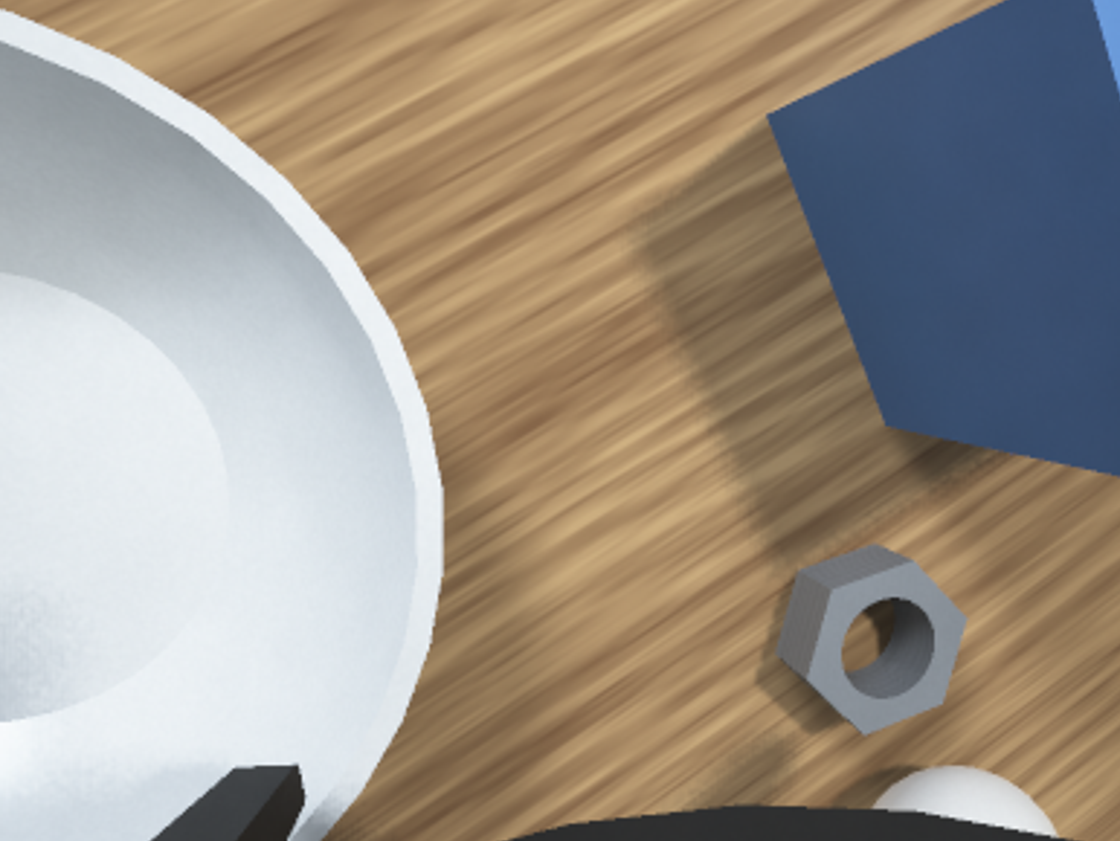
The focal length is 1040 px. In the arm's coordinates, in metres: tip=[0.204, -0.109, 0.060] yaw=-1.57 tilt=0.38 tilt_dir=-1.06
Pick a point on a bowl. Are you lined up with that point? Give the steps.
Bowl: at (56, 494)
Spot straight below the gripper: (614, 616)
Gap right in the image: about -0.073 m
Gap up in the image: about 0.028 m
Image right, in the arm's axes = (cos(yaw), sin(yaw)) = (cos(-1.57), sin(-1.57)) = (0.001, -1.000)
Image up, in the arm's axes = (-sin(yaw), cos(yaw)) = (1.000, 0.001)
Move = gap right * image right + gap up * image up = -0.073 * (0.001, -1.000) + 0.028 * (1.000, 0.001) = (0.028, 0.073) m
Goal = tip + move = (0.204, -0.109) + (0.028, 0.073) = (0.232, -0.036) m
Length of the move = sqrt(0.028^2 + 0.073^2) = 0.078 m
Lined up (within 0.02 m)? 0.078 >= 0.02, so no
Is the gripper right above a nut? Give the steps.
Nut: at (906, 651)
Spot straight below the gripper: (614, 616)
Gap right in the image: about 0.049 m
Gap up in the image: about -0.012 m
Image right, in the arm's axes = (cos(yaw), sin(yaw)) = (cos(-1.57), sin(-1.57)) = (0.001, -1.000)
Image up, in the arm's axes = (-sin(yaw), cos(yaw)) = (1.000, 0.001)
Move = gap right * image right + gap up * image up = 0.049 * (0.001, -1.000) + (-0.012) * (1.000, 0.001) = (-0.012, -0.049) m
Goal = tip + move = (0.204, -0.109) + (-0.012, -0.049) = (0.192, -0.158) m
Length of the move = sqrt((-0.012)^2 + (-0.049)^2) = 0.050 m
Lined up (within 0.02 m)? 0.050 >= 0.02, so no
